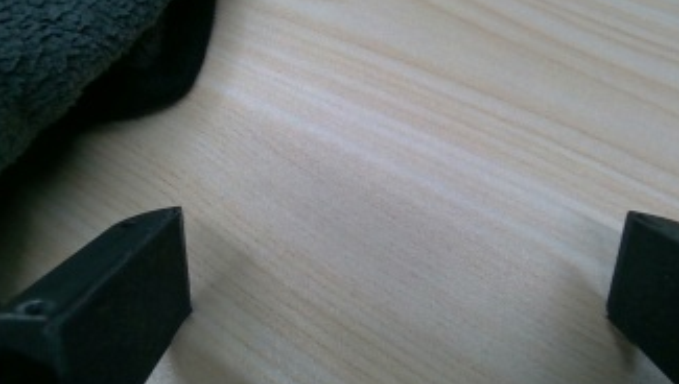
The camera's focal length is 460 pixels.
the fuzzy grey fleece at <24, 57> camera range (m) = 0.097
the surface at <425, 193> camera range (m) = 0.110
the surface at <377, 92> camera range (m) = 0.124
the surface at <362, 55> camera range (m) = 0.131
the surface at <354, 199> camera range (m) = 0.108
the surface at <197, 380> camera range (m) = 0.090
